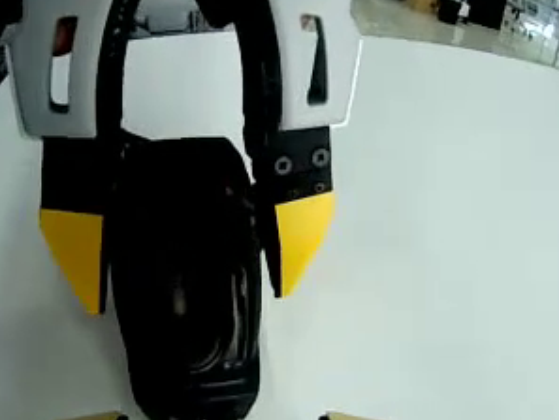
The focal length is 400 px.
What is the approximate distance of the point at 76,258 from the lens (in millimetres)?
114

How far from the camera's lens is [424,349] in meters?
0.171

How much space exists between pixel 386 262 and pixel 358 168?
0.273ft

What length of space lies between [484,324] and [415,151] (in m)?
0.152

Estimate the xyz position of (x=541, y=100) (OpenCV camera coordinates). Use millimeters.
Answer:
(372, -154, 458)

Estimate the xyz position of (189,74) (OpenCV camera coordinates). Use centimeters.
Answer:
(-8.5, -13.4, 36.9)

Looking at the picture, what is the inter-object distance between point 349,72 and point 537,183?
272 mm

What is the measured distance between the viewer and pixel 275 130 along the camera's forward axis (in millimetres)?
115

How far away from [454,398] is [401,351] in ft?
0.113

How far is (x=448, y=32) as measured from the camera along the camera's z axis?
10.805 ft

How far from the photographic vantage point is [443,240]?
0.227 metres

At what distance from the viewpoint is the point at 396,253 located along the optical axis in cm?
21.5

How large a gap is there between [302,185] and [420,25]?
3855mm

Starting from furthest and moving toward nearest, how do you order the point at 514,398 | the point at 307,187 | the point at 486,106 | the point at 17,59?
1. the point at 486,106
2. the point at 514,398
3. the point at 307,187
4. the point at 17,59

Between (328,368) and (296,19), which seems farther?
(328,368)

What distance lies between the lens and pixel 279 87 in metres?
0.108

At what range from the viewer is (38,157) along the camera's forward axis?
25.3 cm

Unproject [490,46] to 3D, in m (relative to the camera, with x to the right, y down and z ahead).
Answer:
(2.093, -1.573, 3.256)

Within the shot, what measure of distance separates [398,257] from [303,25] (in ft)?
0.482

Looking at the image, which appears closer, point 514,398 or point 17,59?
point 17,59

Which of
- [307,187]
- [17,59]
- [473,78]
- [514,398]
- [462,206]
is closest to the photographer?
[17,59]

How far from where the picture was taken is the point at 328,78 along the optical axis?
0.363ft

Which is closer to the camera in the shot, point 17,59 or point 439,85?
point 17,59
